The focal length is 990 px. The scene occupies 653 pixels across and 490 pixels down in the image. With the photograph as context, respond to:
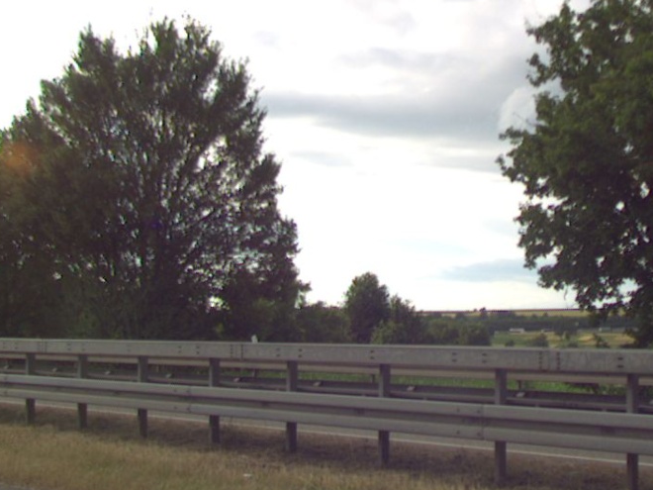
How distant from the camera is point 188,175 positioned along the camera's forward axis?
30.8 metres

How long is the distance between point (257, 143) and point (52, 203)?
6.91 meters

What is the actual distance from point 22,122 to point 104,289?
6247mm

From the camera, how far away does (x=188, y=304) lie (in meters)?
32.7

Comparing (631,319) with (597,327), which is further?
(631,319)

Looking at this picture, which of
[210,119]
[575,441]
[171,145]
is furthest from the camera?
[210,119]

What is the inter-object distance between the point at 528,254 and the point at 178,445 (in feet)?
46.4

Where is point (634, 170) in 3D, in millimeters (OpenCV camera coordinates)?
(6427, -1500, 20461)

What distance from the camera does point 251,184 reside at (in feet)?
107

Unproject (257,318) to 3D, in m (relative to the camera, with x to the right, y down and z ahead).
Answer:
(-2.25, 2.37, 32.42)

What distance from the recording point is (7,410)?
15.9 meters

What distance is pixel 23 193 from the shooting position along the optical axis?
3328 cm

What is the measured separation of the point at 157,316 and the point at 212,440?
69.3 feet

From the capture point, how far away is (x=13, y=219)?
36.0 meters

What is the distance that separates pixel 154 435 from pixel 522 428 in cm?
585

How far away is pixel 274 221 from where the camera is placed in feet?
117

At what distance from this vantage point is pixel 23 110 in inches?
1377

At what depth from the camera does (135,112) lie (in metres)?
30.3

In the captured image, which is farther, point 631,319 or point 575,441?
point 631,319

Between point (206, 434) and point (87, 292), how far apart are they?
890 inches

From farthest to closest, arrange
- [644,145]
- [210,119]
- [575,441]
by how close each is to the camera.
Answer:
[210,119]
[644,145]
[575,441]

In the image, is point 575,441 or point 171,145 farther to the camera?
point 171,145

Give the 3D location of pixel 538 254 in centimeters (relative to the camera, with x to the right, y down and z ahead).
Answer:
(510, 24, 2352)
